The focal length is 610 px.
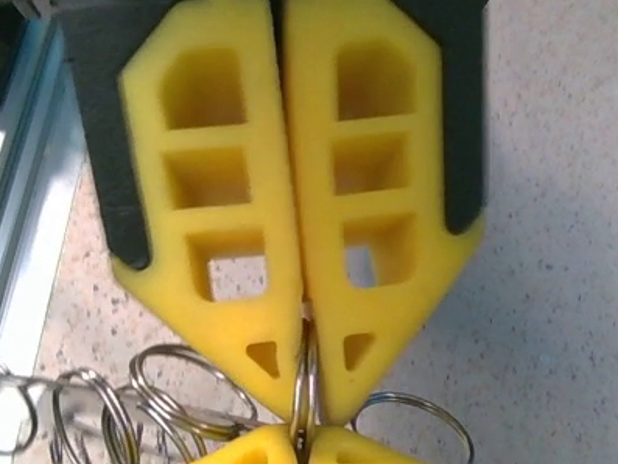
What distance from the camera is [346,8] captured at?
80mm

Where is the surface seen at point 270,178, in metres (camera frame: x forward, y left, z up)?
(0.083, 0.005, 0.007)

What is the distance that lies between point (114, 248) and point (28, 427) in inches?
9.49

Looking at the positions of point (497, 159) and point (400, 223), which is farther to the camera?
point (497, 159)

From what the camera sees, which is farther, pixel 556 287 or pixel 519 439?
pixel 556 287

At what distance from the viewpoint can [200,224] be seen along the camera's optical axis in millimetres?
83

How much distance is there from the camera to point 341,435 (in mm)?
86

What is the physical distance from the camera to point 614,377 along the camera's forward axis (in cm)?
36.7

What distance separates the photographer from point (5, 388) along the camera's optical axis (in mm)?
287

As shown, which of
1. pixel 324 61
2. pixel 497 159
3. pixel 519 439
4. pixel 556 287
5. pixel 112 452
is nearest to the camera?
pixel 324 61

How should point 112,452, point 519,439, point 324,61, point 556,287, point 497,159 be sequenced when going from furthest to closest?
point 497,159 > point 556,287 > point 519,439 > point 112,452 > point 324,61

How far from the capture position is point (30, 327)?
30.3 cm

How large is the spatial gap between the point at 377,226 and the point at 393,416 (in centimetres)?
25.7

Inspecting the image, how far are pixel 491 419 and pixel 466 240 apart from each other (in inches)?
10.99

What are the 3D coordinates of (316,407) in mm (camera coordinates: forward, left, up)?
(91, -1, -26)

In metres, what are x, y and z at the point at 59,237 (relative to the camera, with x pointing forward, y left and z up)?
(0.330, 0.136, -0.003)

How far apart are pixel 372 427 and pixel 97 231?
0.18m

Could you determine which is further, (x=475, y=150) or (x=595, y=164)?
(x=595, y=164)

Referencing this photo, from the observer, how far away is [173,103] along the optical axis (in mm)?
83

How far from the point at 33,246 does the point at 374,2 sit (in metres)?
0.29

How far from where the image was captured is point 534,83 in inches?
18.83

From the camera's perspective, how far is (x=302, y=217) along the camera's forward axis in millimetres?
86

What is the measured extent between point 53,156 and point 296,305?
0.31 m
